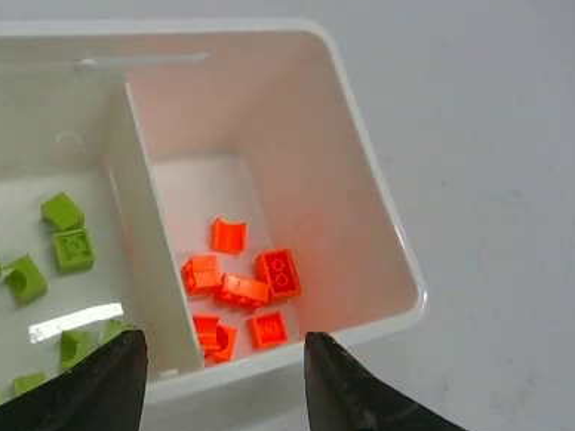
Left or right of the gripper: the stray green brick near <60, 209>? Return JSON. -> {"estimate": "left"}
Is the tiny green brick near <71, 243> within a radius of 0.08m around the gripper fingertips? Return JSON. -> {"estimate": false}
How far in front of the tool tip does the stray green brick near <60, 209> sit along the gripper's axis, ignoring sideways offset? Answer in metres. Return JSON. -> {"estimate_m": 0.113}
